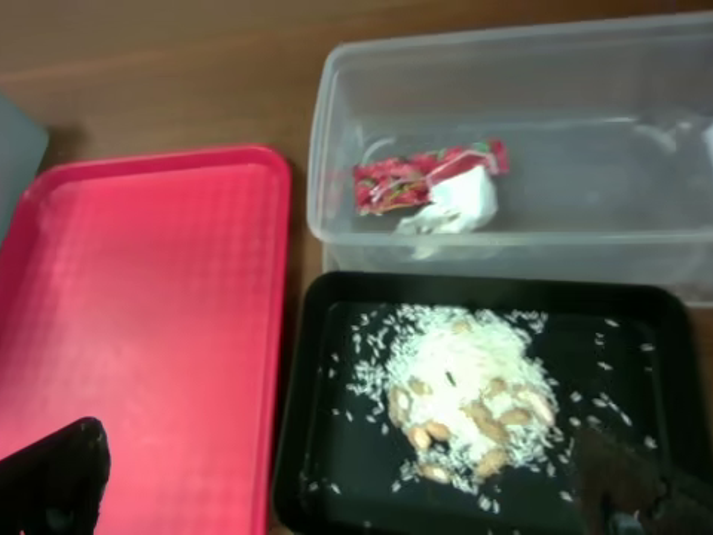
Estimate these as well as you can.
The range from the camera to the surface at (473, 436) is 344 mm.
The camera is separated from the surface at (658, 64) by 376 mm.
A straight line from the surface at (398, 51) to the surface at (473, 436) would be 299 mm long.
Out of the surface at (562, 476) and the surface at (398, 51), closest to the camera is the surface at (562, 476).
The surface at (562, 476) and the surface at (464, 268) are 155 mm apart.
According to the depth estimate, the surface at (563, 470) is 329 mm from the camera.
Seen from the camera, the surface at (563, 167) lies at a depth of 427 mm.
